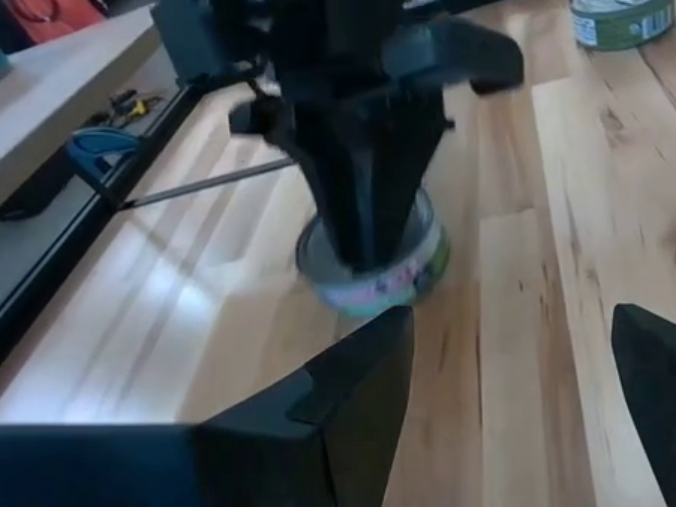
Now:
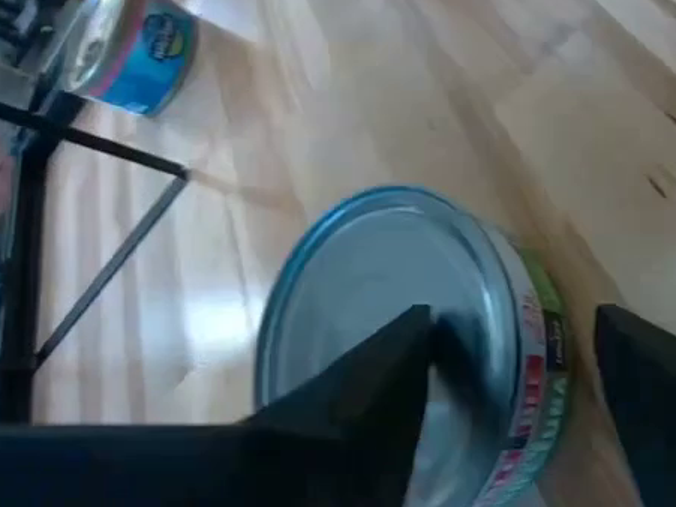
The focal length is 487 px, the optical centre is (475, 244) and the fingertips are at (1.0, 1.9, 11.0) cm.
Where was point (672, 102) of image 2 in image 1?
[547, 263]
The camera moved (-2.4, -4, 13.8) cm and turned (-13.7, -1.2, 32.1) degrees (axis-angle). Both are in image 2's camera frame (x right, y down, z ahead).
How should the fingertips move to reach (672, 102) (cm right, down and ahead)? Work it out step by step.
Same point in image 1: (547, 263)
Lens distortion: small
Corrected for the turn = (547, 263) rotated by (13.7, 1.2, -32.1) degrees = (526, 105)
Disparity in x = 526 - 672 = -146 px
Pixels from centre = 526 - 475 = 51 px
Depth = (focal length * move right - pixels from centre * move ahead) / disparity = (487 * (-2.4) - 51 * 13.8) / (-146) = (-1168.8 - 703.8) / (-146) = -1872.6 / (-146) = 12.8 cm
Right of the camera = (x - centre x) * depth / focal length = (672 - 475) * 12.8 / 487 = 5.2 cm
Down from the camera = (y - centre y) * depth / focal length = (102 - 244) * 12.8 / 487 = -3.7 cm
Offset = (right, down, depth) - fingertips = (5.2, -3.7, 12.8) - (1.0, 1.9, 11.0) = (4.2, -5.6, 1.8) cm
Would the fingertips close on that exact spot? no
